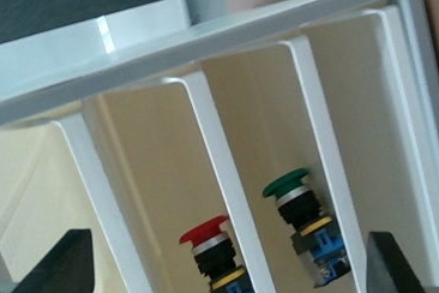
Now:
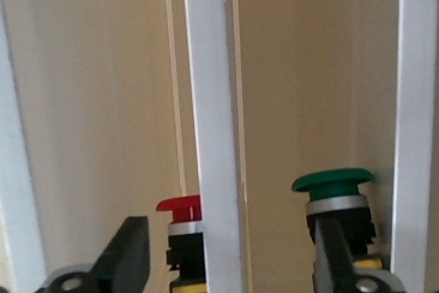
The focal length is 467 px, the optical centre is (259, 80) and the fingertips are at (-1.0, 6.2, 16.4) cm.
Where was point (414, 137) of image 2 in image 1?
[326, 139]
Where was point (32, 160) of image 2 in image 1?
[127, 226]
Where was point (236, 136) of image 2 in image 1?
[239, 174]
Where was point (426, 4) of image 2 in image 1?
[311, 70]
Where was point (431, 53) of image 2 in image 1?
[321, 94]
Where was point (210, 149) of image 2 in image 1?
[227, 184]
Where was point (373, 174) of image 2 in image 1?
[308, 169]
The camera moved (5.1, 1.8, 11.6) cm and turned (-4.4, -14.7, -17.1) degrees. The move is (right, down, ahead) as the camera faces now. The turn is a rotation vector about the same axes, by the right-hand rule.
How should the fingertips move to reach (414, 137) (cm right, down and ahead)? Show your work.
Same point in image 1: (326, 139)
Lens distortion: small
Without the rotation = (326, 139) rotated by (4.4, 14.7, 17.1) degrees = (436, 143)
Shift in x = 436 − 414 = 22 px
Pixels from centre = 436 − 259 = 177 px
Depth = (focal length × move right − pixels from centre × move ahead) / shift = (467 × 5.1 − 177 × 11.6) / 22 = (2381.7 − 2053.2) / 22 = 328.5 / 22 = 14.9 cm
Right of the camera = (x − centre x) × depth / focal length = (414 − 259) × 14.9 / 467 = 4.9 cm
Down from the camera = (y − centre y) × depth / focal length = (137 − 80) × 14.9 / 467 = 1.8 cm
Offset = (right, down, depth) − fingertips = (4.9, 1.8, 14.9) − (-1.0, 6.2, 16.4) = (5.9, -4.4, -1.5) cm
Between the fingers? no
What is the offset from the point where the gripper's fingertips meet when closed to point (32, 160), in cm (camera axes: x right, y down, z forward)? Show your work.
Same point in image 1: (127, 226)
Lens distortion: small
Without the rotation = (127, 226) rotated by (4.4, 14.7, 17.1) degrees = (221, 157)
Shift in x = 221 − 32 = 189 px
Pixels from centre = 221 − 259 = -38 px
Depth = (focal length × move right − pixels from centre × move ahead) / shift = (467 × 5.1 − (-38) × 11.6) / 189 = (2381.7 − (-440.8)) / 189 = 2822.5 / 189 = 14.9 cm
Right of the camera = (x − centre x) × depth / focal length = (32 − 259) × 14.9 / 467 = -7.2 cm
Down from the camera = (y − centre y) × depth / focal length = (160 − 80) × 14.9 / 467 = 2.6 cm
Offset = (right, down, depth) − fingertips = (-7.2, 2.6, 14.9) − (-1.0, 6.2, 16.4) = (-6.2, -3.6, -1.5) cm
Between the fingers? no
